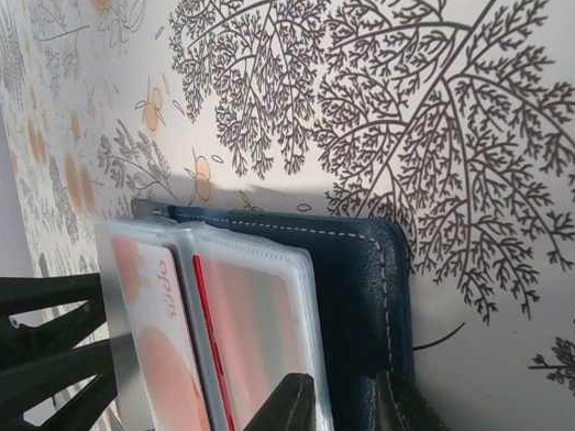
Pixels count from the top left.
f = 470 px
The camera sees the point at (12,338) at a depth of 0.22 m.
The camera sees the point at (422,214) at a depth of 0.08 m.
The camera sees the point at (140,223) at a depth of 0.16 m.
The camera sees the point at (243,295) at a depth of 0.12 m.
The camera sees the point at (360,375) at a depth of 0.10 m.
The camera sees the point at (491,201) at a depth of 0.07 m.
